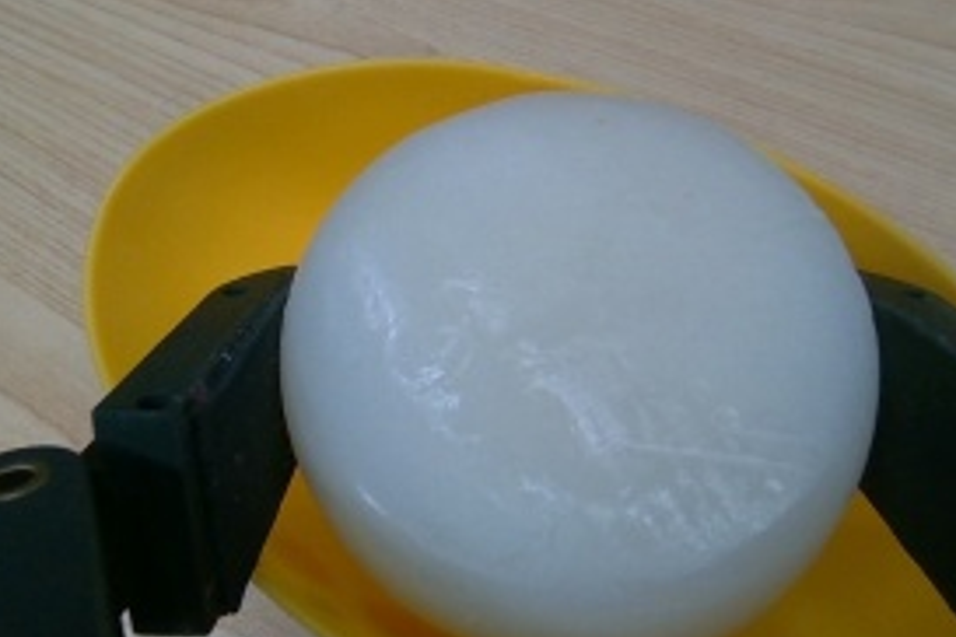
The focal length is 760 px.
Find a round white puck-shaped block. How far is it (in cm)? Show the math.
Location: (579, 337)
Edges: (372, 167), (785, 580)
Span in the image = √((785 − 372)² + (580 − 167)²) = 584 px
Physical span ≈ 5.8 cm
Depth = focal length × physical span ÷ span in the image = 760 × 5.8 ÷ 584 = 7.5 cm
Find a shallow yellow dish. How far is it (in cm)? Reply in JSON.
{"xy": [225, 194], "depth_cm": 11.4}
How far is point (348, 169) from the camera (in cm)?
11.1
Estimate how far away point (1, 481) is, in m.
0.065
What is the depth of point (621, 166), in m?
0.080
